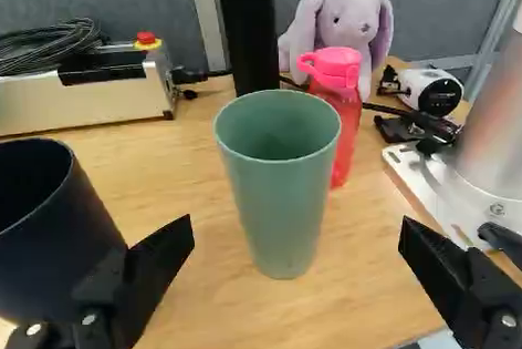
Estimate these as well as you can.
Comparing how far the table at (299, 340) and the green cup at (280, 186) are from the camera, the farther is the table.
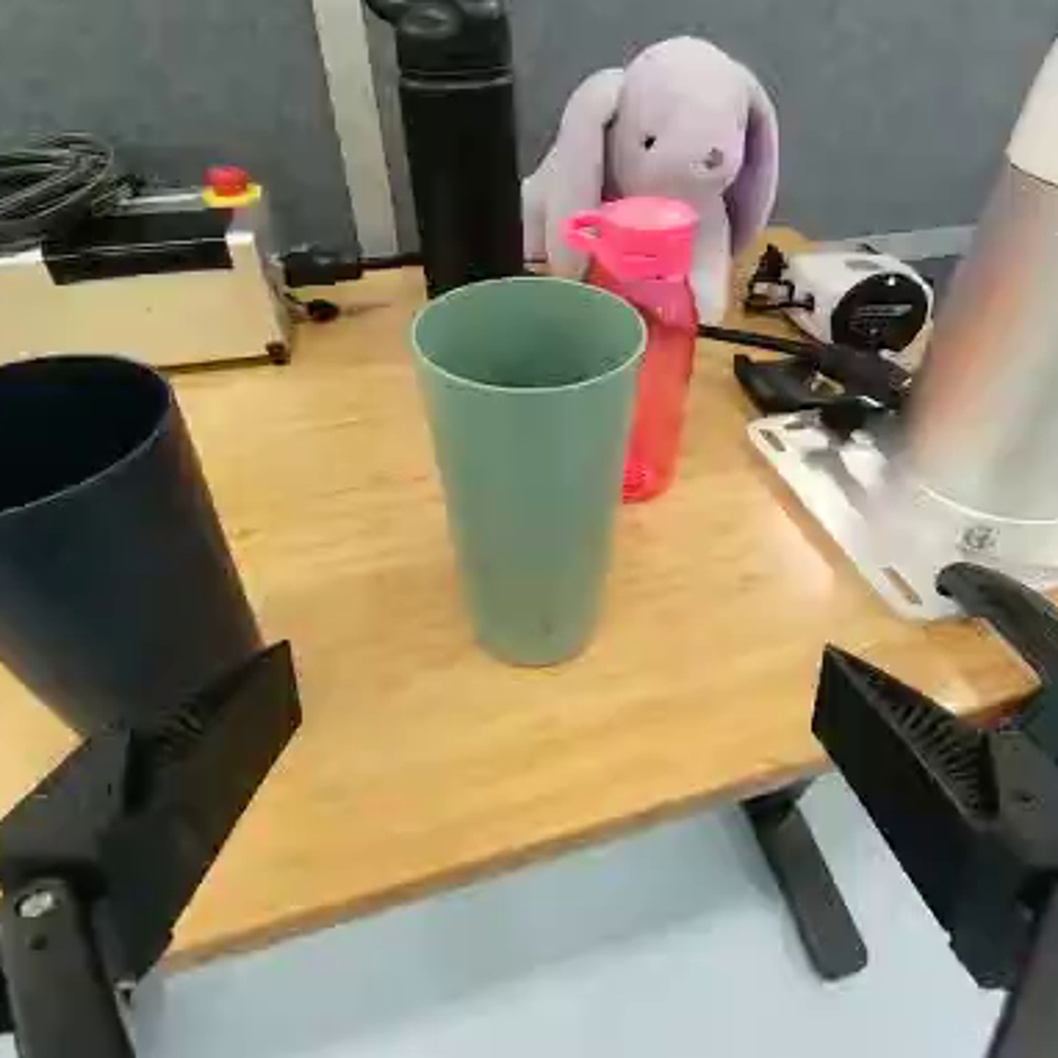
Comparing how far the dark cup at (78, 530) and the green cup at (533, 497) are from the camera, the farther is the green cup.
